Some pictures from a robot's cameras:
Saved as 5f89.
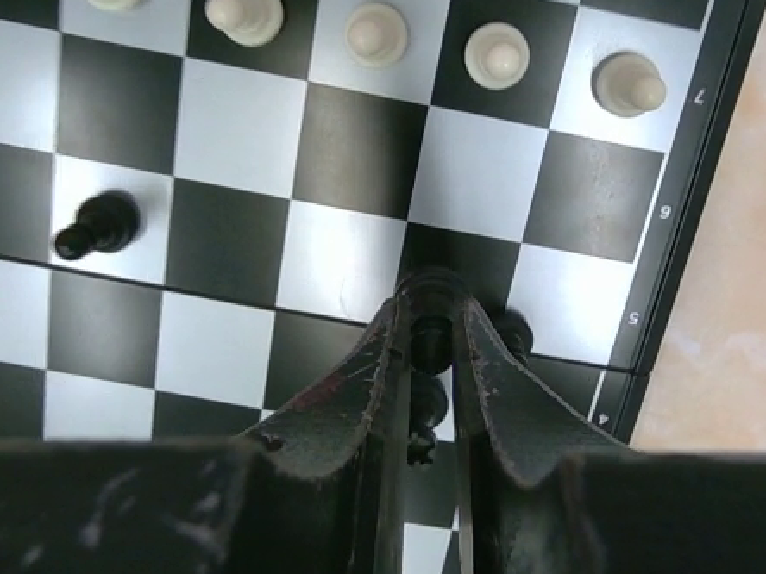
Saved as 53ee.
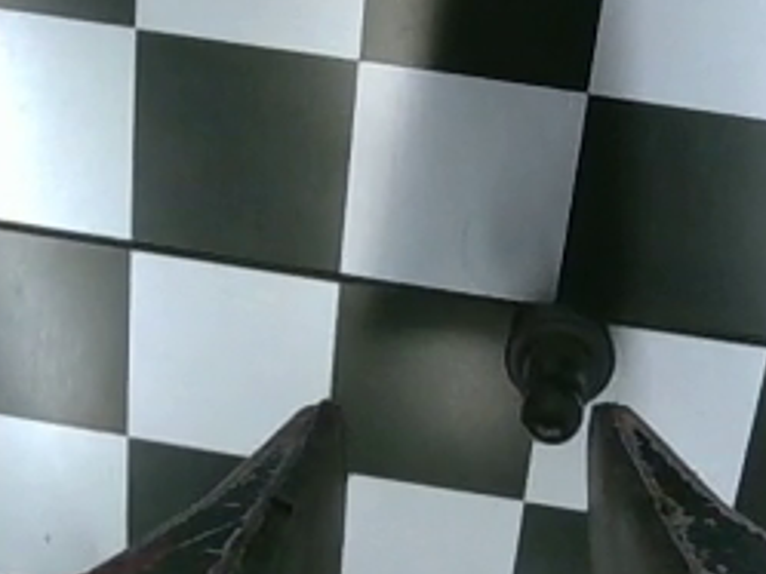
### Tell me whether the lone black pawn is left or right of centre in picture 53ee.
right

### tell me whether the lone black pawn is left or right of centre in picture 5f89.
left

